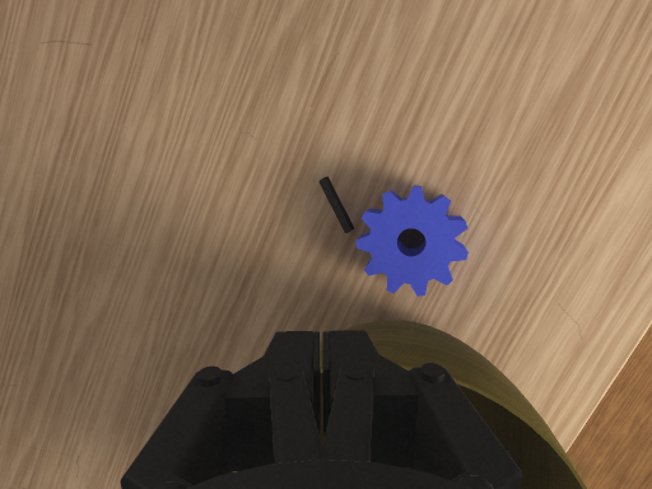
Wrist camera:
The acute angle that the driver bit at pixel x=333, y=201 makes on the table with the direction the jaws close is 63 deg.
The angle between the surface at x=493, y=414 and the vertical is 90 deg.
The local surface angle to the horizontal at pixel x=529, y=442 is 77 deg.
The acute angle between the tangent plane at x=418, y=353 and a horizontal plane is 87 deg.
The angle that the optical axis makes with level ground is 75 deg.
